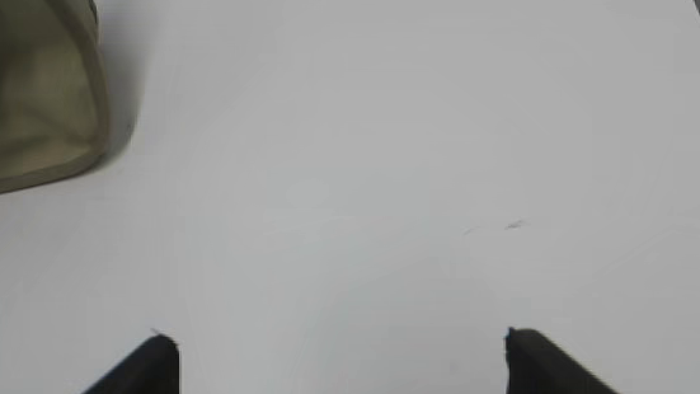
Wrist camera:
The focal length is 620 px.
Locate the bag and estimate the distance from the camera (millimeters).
18,79, 424 mm
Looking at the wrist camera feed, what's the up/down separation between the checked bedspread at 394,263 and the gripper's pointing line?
Checked bedspread not found
